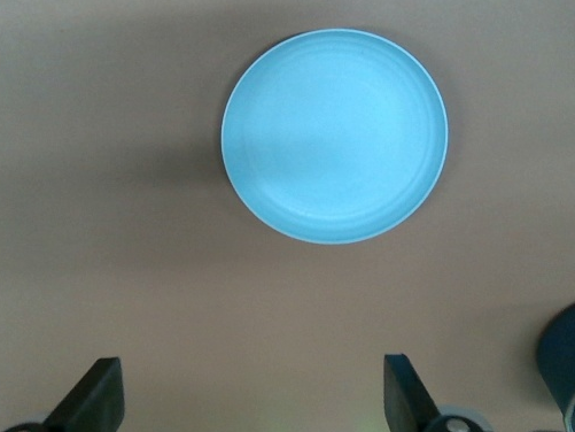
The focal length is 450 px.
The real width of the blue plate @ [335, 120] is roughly 20.0 cm.
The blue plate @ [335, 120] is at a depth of 40.1 cm.
